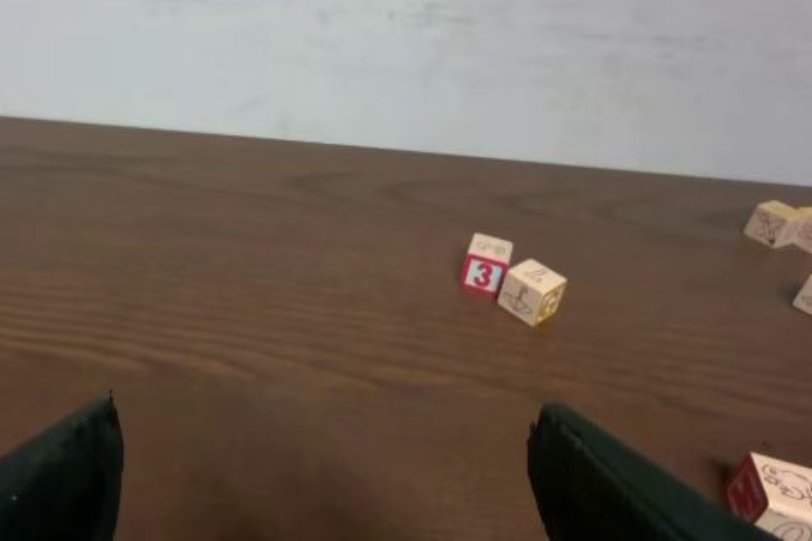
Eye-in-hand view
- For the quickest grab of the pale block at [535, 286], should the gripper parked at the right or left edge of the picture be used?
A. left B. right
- B. right
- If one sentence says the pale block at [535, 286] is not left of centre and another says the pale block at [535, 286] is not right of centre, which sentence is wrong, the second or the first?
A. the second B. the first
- A. the second
